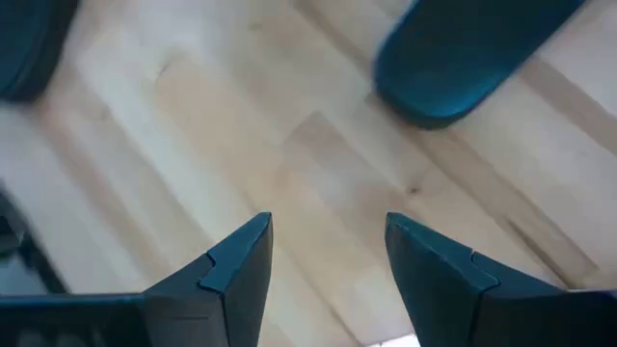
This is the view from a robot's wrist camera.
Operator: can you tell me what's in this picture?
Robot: a blurry view of an open dark two-fingered gripper over a pale wood plank surface, with a dark teal rounded object at the top right and another dark object at the top left.
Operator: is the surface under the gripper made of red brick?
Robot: no, it's light wood
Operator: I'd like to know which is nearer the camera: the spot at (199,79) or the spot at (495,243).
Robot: spot at (495,243)
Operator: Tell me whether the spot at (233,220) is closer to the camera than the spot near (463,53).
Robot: no
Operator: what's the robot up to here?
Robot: unclear, the open gripper isn't holding anything
